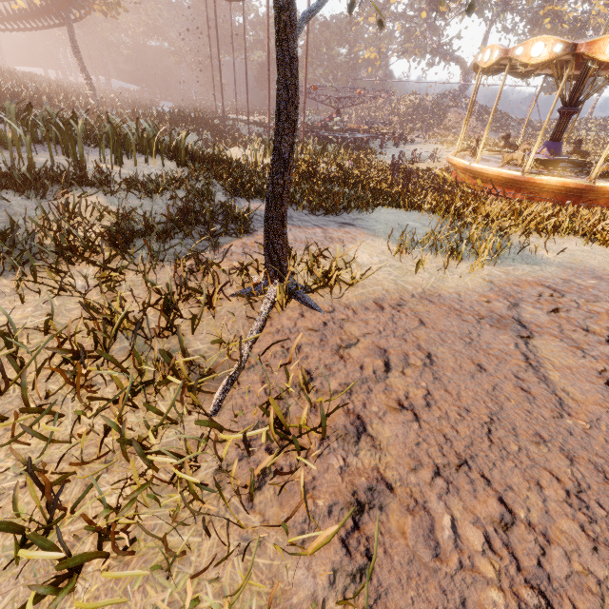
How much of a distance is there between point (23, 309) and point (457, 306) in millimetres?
4368

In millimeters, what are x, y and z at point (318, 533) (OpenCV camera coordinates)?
(65, 1086, 1444)

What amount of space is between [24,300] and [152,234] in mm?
1510

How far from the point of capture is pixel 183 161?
28.7 feet

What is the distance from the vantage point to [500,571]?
154 cm

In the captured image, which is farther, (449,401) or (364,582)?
(449,401)

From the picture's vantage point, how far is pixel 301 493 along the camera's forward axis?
69.3 inches

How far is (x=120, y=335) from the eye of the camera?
263 centimetres

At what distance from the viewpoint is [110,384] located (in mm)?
2191

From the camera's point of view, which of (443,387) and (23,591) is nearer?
(23,591)

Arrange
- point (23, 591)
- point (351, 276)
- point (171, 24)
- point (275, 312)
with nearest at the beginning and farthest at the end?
point (23, 591) → point (275, 312) → point (351, 276) → point (171, 24)

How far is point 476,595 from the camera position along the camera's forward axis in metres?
1.46

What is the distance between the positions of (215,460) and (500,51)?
1481 cm

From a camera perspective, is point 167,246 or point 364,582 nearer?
point 364,582

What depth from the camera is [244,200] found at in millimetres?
6559

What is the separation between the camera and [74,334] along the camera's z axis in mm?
2262

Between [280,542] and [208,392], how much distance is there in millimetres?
1025

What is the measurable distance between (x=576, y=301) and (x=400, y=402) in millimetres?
3163

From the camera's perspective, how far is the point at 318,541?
1.37m

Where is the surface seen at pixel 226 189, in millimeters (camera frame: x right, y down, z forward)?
(-1730, -2558, 6793)

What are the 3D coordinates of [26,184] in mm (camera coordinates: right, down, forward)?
(-4463, -1930, 4883)

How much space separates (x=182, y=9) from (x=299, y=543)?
10193 cm

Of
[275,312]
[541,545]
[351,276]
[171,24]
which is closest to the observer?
[541,545]
